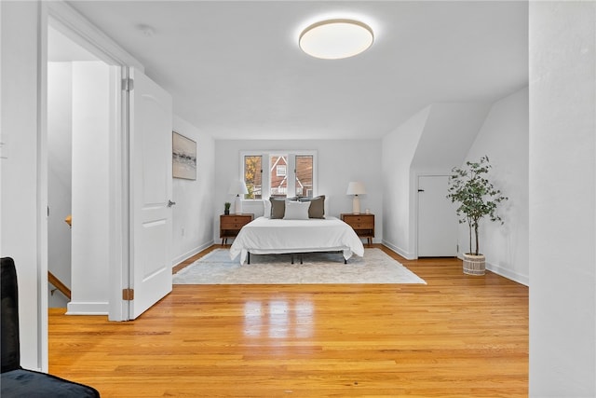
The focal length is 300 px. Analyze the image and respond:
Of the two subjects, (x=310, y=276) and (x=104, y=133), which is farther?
(x=310, y=276)

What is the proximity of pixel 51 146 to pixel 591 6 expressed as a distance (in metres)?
3.68

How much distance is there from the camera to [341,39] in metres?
2.19

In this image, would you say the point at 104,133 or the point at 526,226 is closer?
the point at 104,133

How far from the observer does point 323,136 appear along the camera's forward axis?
6035 mm

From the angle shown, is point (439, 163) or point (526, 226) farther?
point (439, 163)

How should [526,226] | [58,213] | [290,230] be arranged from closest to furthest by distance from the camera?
1. [58,213]
2. [526,226]
3. [290,230]

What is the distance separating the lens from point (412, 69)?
2844 millimetres

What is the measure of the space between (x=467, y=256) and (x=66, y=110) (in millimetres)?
4816

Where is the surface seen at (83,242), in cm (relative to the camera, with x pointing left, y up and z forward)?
(189, -39, 263)

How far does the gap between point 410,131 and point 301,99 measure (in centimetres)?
200

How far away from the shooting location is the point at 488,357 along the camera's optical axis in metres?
1.91

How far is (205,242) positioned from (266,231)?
2018 millimetres

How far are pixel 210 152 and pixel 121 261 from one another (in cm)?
394

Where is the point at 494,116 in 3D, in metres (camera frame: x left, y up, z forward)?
(-2.59, 1.08, 3.96)

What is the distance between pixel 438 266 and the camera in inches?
172

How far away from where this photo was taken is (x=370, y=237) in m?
6.01

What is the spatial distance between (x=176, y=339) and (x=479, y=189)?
12.5 feet

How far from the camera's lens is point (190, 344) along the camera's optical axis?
6.82ft

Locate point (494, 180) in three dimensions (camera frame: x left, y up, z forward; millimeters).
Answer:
(-2621, 248, 3980)

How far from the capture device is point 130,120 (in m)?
2.49

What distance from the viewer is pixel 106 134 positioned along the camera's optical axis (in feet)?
8.54

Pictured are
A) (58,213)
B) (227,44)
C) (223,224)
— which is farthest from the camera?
(223,224)
